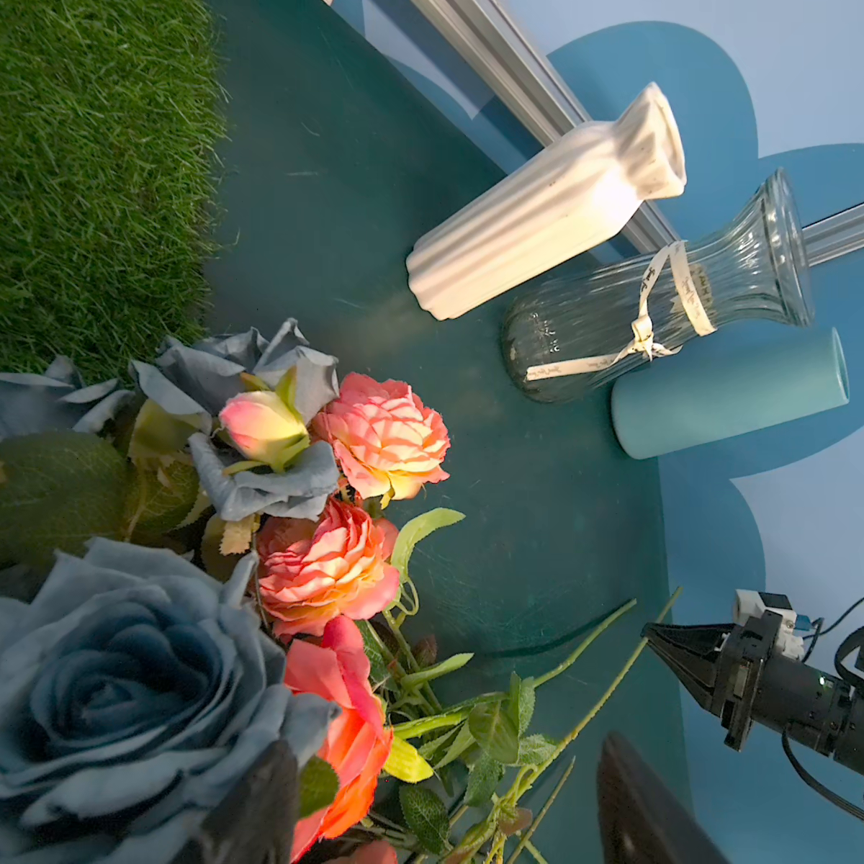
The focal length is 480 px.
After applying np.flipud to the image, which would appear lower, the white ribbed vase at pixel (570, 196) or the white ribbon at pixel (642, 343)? The white ribbed vase.
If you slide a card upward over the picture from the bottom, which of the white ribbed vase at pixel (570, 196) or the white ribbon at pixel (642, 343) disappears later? The white ribbed vase.
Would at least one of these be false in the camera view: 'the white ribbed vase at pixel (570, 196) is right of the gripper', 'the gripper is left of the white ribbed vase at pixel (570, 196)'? No.
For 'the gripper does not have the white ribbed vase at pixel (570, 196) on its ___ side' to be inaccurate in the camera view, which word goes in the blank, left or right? Right.
